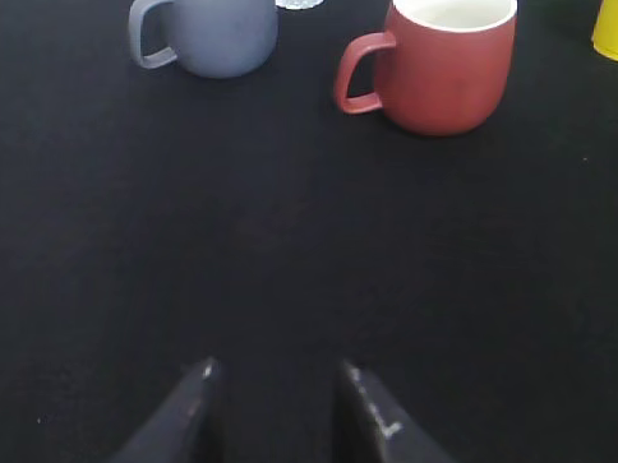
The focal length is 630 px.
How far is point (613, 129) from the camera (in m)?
0.429
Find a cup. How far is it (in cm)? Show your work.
Position in the image: (444, 44)
Endpoints: (379, 33), (509, 70)
Apparent size = √((509 - 379)² + (70 - 33)²) = 135 px
Actual size ≈ 8.6 cm
Depth = focal length × actual size / apparent size = 630 × 8.6 / 135 = 40.1 cm
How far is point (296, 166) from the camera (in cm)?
41.6
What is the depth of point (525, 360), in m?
0.314
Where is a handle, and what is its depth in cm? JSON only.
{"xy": [143, 4], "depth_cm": 44.3}
